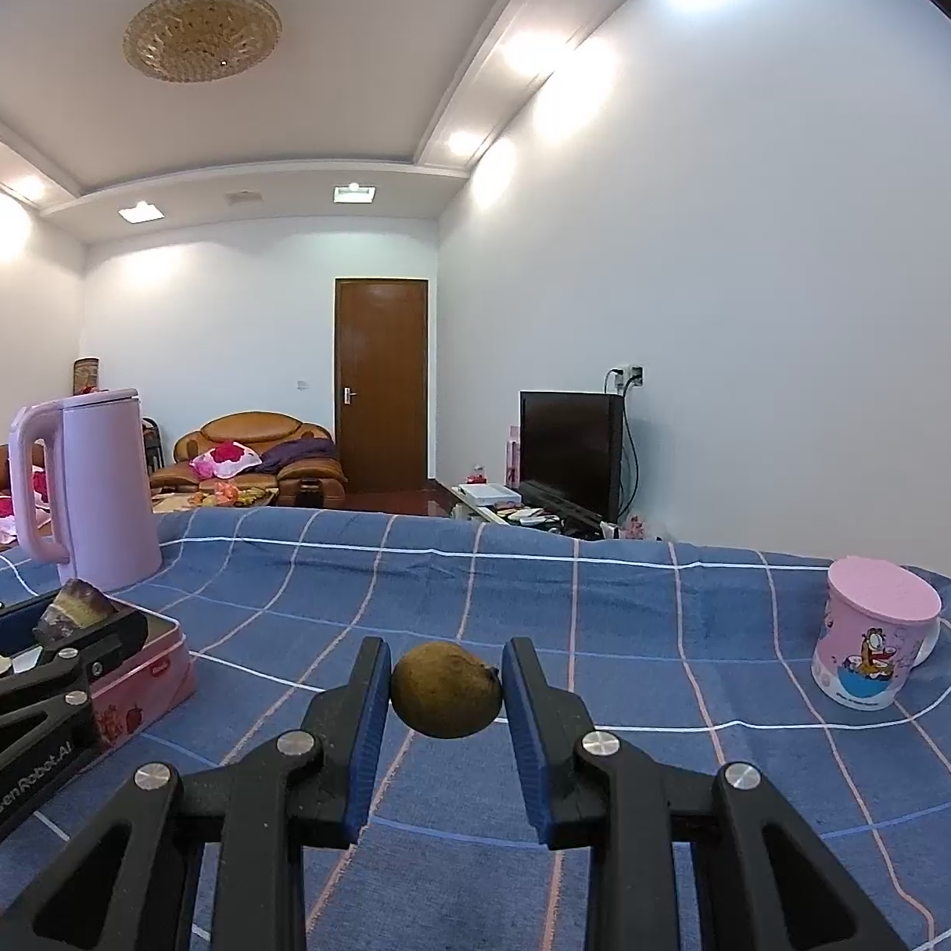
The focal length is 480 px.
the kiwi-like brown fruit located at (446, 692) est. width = 2.7 cm
